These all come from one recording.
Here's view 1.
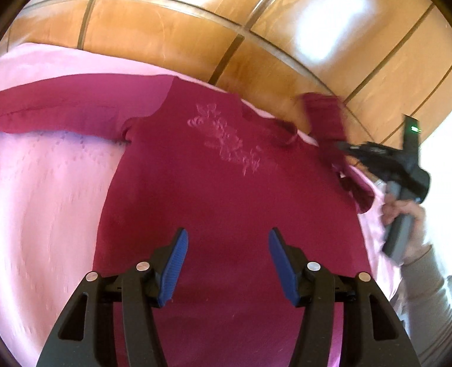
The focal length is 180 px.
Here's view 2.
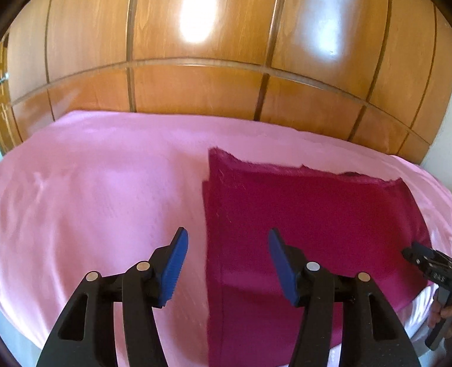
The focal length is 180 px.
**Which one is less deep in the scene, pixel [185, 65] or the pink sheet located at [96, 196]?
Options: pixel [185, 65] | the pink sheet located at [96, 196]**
the pink sheet located at [96, 196]

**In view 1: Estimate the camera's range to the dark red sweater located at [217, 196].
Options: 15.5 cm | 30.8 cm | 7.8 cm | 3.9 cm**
15.5 cm

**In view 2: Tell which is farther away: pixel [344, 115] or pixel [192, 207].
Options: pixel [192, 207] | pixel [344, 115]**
pixel [344, 115]

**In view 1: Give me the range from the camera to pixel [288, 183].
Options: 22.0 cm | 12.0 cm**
22.0 cm

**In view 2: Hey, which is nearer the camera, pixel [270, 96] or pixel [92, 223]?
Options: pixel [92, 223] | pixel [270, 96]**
pixel [92, 223]

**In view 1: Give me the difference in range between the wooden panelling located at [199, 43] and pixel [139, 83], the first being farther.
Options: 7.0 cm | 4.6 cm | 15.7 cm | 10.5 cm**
10.5 cm

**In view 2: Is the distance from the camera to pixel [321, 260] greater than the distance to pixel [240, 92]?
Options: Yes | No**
No

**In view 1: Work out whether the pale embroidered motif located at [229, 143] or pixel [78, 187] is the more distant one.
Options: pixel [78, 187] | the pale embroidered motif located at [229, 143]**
the pale embroidered motif located at [229, 143]

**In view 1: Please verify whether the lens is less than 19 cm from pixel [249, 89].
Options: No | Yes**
No

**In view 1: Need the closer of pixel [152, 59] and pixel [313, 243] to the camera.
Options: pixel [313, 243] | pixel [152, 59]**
pixel [313, 243]

